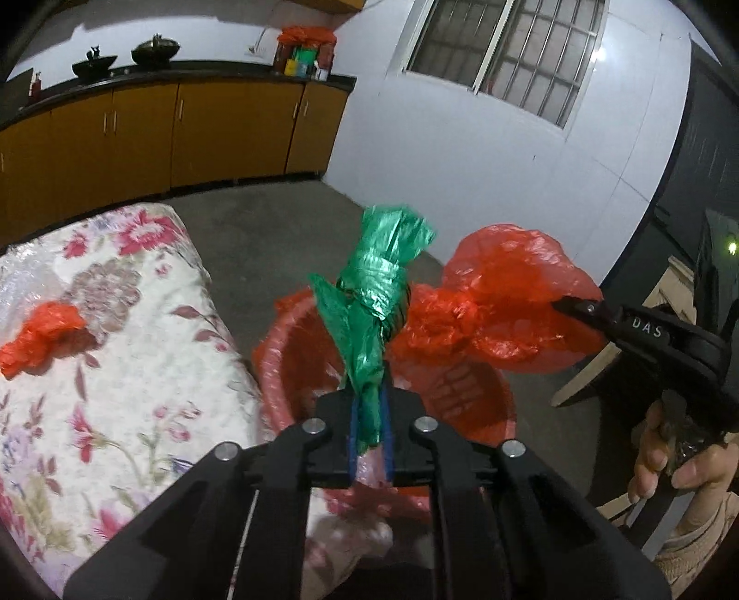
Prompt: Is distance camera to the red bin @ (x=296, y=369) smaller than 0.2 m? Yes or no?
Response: no

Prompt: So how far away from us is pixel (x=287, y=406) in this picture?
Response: 21.1 cm

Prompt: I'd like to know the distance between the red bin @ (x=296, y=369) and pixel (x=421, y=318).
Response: 15.8 cm

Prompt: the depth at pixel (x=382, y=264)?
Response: 13.0 cm

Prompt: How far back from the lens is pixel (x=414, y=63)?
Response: 137.5 cm

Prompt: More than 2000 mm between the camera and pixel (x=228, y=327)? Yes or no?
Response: no

